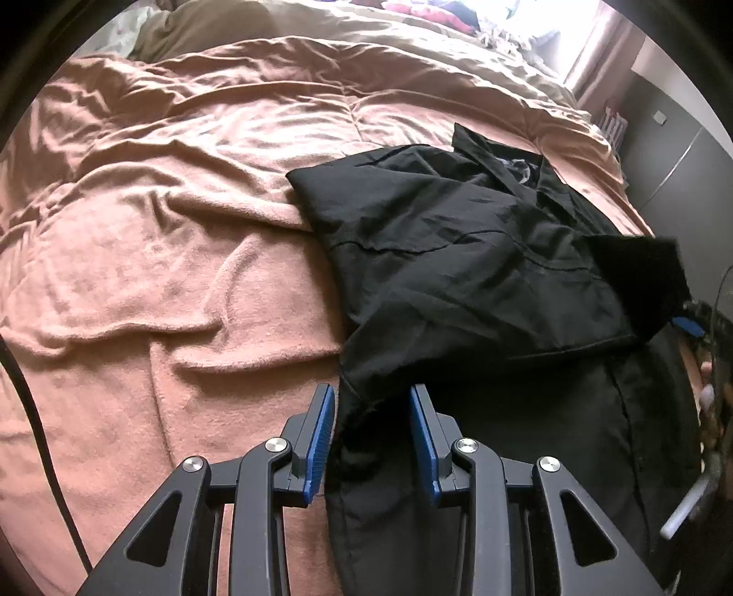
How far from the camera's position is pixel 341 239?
152 mm

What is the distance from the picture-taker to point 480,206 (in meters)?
0.187

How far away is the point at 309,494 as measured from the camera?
6.5 centimetres

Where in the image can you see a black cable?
[32,412]

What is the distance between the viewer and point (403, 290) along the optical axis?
13.1 cm

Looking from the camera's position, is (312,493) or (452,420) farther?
(452,420)

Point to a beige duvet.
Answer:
(320, 23)

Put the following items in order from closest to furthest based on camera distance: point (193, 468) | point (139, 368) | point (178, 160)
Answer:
point (193, 468) < point (139, 368) < point (178, 160)

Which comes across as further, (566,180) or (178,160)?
(566,180)

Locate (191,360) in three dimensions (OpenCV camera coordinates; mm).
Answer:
(-88, 22, 121)

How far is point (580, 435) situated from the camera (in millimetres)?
133

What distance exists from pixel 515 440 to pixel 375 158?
245mm

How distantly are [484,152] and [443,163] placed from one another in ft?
0.227

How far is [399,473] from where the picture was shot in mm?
107

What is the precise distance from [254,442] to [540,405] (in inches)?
6.22

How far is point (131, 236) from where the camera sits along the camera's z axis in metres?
0.152

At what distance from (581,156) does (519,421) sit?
2.269 feet

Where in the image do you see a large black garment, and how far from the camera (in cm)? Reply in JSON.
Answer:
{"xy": [458, 256], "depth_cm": 14.6}

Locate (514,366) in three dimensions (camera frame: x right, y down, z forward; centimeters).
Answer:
(7.9, 2.7, 13.6)

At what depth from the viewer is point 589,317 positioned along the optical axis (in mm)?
186

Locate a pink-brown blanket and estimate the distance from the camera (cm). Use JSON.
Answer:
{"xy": [160, 256], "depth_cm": 15.0}
